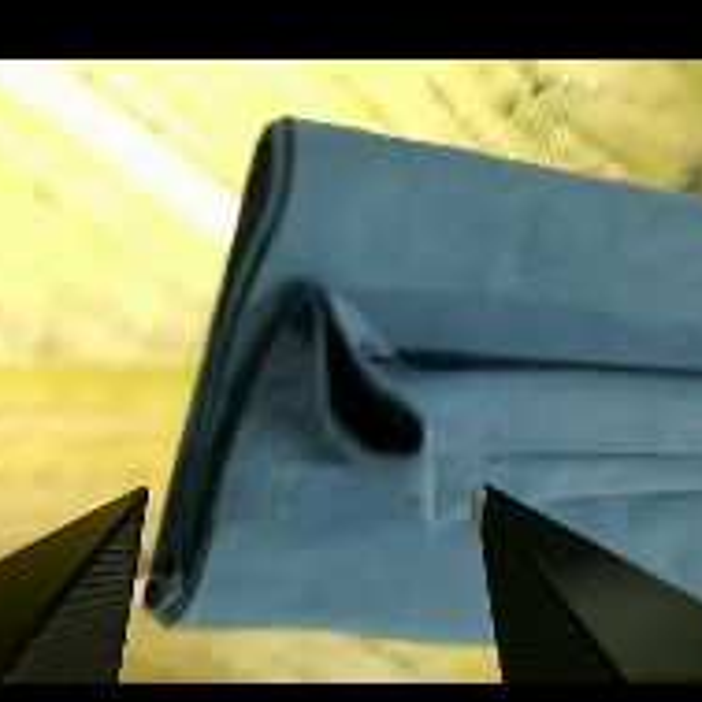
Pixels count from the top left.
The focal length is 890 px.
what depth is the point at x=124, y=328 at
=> About 23.6 centimetres.
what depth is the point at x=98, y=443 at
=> About 25.4 centimetres.
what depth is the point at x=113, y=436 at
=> About 25.4 centimetres.
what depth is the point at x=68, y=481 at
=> About 25.8 centimetres.
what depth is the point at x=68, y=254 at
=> About 22.1 centimetres.
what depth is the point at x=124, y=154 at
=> About 21.3 centimetres.
